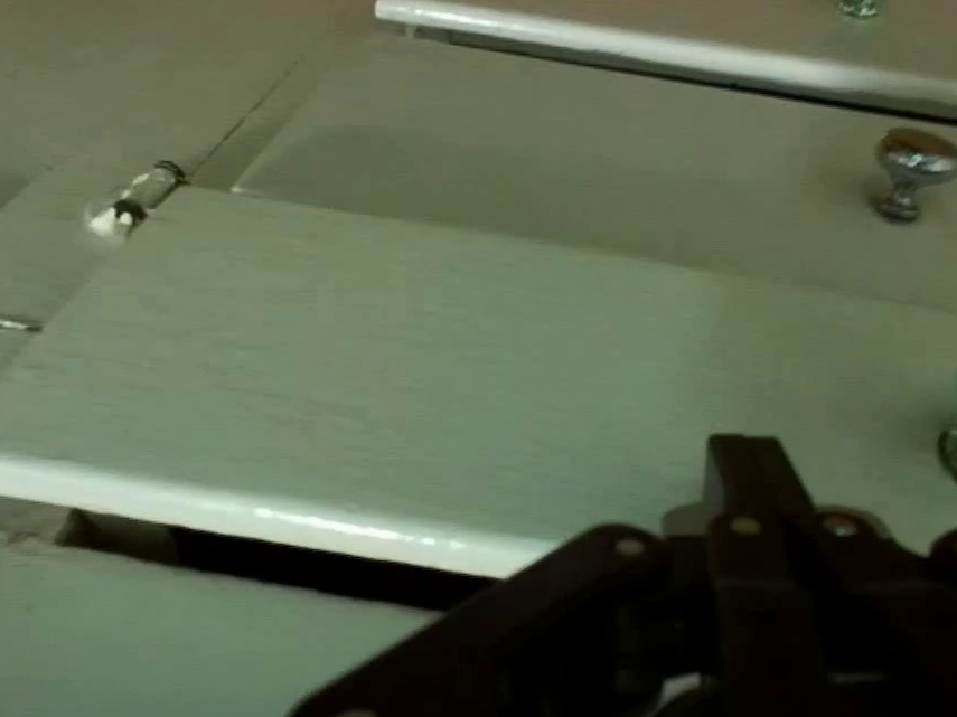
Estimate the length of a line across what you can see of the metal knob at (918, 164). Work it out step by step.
Real size ≈ 3.1 cm
Opposite edges: (917, 219), (919, 130)
Apparent size = √((919 - 917)² + (219 - 130)²) = 89 px
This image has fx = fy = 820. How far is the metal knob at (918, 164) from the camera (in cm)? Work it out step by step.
Distance = focal length · real size / apparent size = 820 · 3.1 / 89 = 28.6 cm
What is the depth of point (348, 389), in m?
0.185
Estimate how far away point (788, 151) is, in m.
0.331
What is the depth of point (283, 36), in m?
0.381
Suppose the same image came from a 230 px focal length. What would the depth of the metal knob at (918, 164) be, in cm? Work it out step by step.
Distance = focal length · real size / apparent size = 230 · 3.1 / 89 = 8.0 cm
